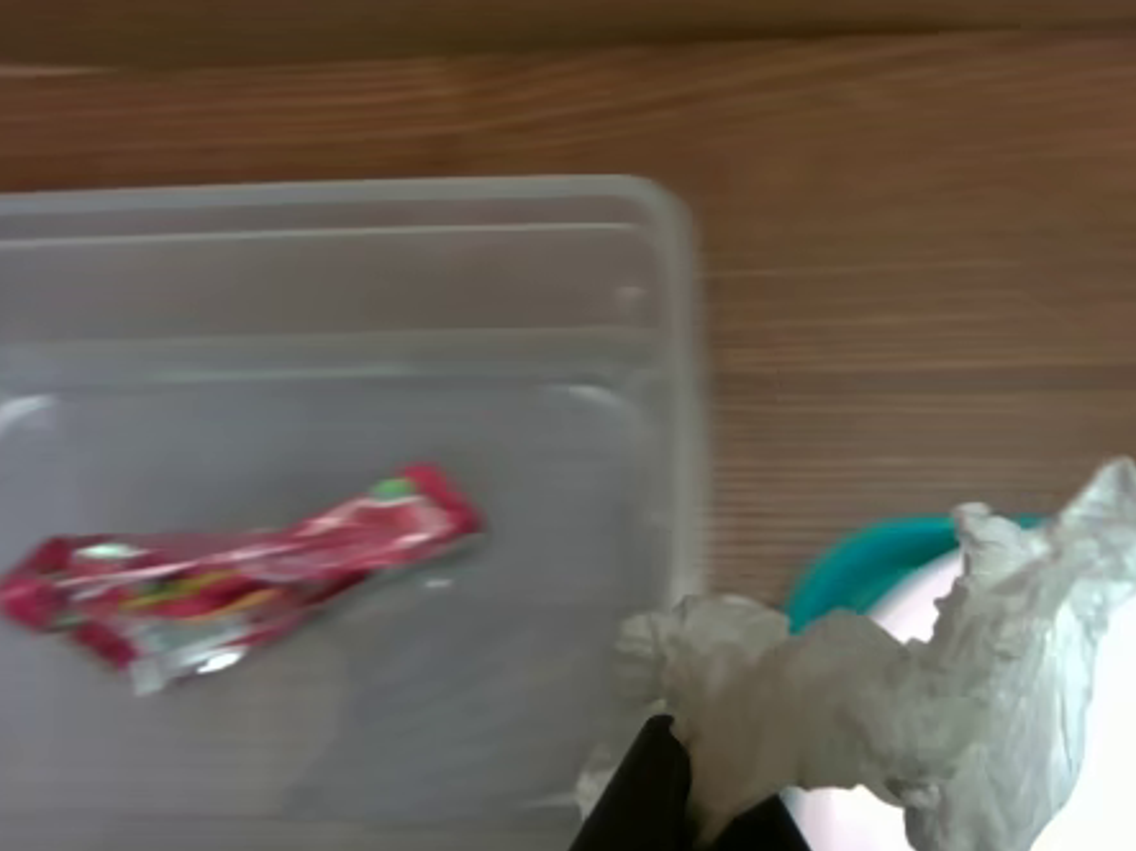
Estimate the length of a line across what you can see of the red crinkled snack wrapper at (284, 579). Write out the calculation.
Actual span: about 13.8 cm
Opposite edges: (35, 628), (458, 545)
Span in the image = sqrt((458 - 35)^2 + (628 - 545)^2) = 431 px
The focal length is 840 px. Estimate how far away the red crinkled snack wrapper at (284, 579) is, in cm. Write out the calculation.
Distance from the camera = focal length * actual span / span in the image = 840 * 13.8 / 431 = 26.9 cm
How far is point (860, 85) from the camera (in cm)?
36.2
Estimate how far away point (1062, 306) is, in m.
0.32
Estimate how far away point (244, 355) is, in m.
0.33
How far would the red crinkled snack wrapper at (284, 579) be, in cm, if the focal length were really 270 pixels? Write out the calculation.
Distance from the camera = focal length * actual span / span in the image = 270 * 13.8 / 431 = 8.6 cm
